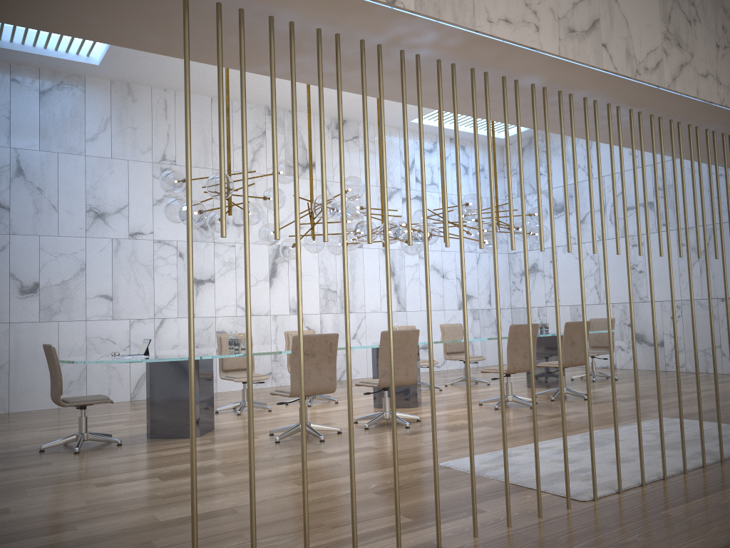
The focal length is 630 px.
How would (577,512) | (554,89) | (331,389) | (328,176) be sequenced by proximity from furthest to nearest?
(328,176) → (331,389) → (554,89) → (577,512)

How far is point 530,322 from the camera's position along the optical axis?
352cm

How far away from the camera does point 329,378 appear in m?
6.08

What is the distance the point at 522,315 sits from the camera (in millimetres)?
14135

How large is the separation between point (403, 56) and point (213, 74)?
292 inches

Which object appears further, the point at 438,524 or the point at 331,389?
the point at 331,389

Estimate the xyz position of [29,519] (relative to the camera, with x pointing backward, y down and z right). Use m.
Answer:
(-3.77, 1.46, -2.00)

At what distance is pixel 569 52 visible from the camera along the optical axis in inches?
137

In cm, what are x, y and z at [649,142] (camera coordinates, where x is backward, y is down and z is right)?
(-528, -110, 238)

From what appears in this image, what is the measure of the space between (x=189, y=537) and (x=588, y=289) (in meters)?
10.9

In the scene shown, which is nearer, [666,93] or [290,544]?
[290,544]

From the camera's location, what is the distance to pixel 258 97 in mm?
10896

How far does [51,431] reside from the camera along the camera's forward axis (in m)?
7.05

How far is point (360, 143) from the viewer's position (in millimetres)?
12447

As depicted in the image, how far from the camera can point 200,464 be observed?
507 cm

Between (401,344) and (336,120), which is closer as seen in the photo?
(401,344)

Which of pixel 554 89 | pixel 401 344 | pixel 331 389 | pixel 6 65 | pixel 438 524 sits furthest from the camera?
pixel 6 65

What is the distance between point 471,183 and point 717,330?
18.9 ft

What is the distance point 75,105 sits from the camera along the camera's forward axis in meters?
9.58

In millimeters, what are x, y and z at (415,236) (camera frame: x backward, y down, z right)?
(-7599, -450, 613)

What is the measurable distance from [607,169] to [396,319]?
16.6 feet

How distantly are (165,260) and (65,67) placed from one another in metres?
3.20

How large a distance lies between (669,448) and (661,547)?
7.32 feet
